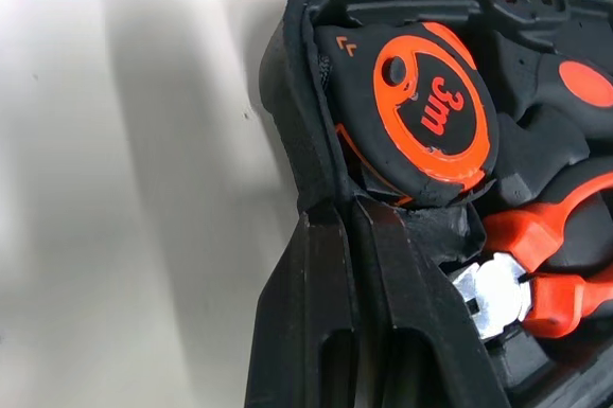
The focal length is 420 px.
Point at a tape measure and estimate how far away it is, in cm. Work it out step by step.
Position in the image: (412, 106)
Edge pixels: (396, 27), (432, 205)
Size in the image = √((432 − 396)² + (205 − 27)²) = 182 px
Real size ≈ 5.1 cm
Depth = focal length × real size / size in the image = 420 × 5.1 / 182 = 11.8 cm
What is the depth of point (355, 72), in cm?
10.6
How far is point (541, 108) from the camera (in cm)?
14.3
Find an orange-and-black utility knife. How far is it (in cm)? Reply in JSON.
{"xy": [504, 291], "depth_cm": 11.6}
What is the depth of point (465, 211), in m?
0.116
